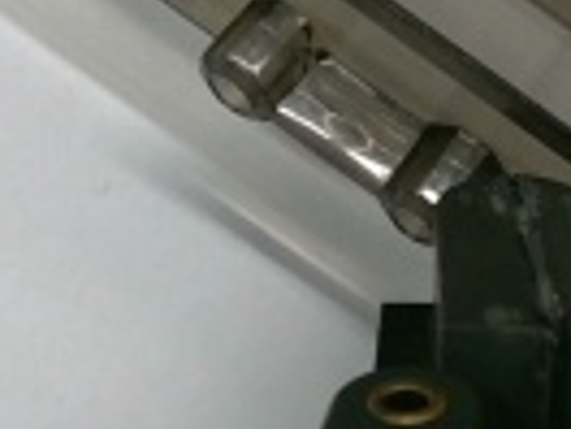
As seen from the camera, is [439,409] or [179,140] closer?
[439,409]

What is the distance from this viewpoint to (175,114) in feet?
0.412

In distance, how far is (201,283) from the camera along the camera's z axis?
0.388 feet

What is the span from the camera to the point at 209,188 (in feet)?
0.402

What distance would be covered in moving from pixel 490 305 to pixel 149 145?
6.3 centimetres

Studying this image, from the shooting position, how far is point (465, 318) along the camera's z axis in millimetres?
72

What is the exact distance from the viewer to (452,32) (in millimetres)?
134

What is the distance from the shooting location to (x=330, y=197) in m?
0.123

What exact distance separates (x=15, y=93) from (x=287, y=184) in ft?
0.118

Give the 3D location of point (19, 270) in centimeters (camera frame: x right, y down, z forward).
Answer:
(-3.1, 0.7, 11.7)

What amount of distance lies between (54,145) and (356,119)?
0.044 metres

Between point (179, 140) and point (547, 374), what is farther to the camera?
point (179, 140)

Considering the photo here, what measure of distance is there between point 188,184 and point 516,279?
0.184 ft

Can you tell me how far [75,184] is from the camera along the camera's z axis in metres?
0.121

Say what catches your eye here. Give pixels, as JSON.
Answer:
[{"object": "clear cylindrical drawer handle", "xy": [343, 114]}]

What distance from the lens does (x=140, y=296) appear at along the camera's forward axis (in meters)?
0.117

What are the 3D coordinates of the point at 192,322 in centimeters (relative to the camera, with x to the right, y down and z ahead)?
(-1.1, 1.3, 11.7)
